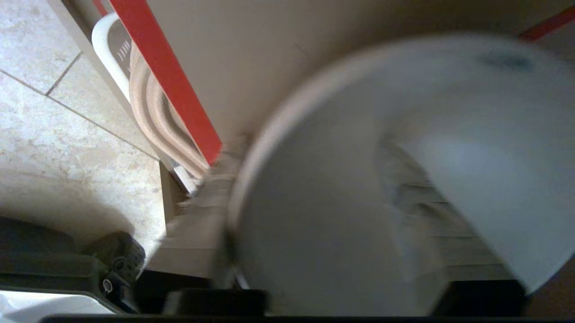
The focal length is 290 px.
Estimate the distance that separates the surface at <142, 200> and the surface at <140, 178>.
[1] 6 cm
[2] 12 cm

1

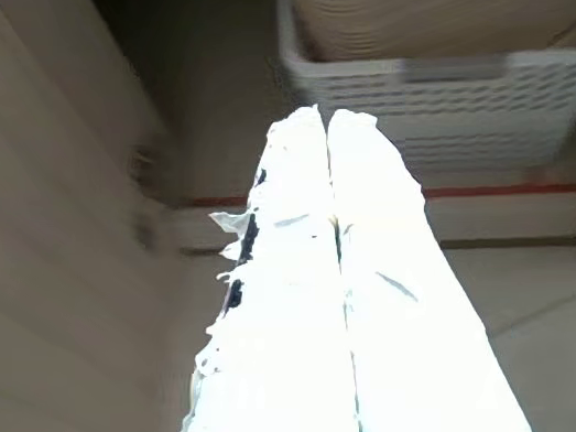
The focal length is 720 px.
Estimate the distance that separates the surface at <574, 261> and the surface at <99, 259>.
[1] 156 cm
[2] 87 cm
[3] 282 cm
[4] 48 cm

4

